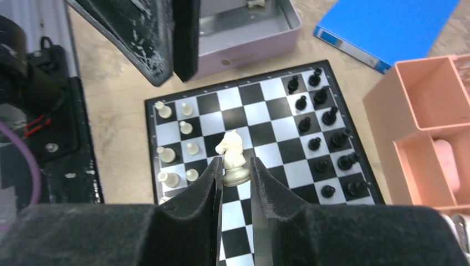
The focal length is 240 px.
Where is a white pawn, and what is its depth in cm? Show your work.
Pixel: (165, 112)
Edges: (155, 102), (169, 117)
Size in the image = √((169 - 155)² + (117 - 102)²) = 21 px
True size ≈ 2.9 cm
Depth = focal length · true size / size in the image = 240 · 2.9 / 21 = 33.1 cm
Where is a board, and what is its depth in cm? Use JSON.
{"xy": [247, 105], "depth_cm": 34.3}
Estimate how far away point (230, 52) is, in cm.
34.5
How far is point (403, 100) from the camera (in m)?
0.26
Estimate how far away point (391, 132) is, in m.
0.29
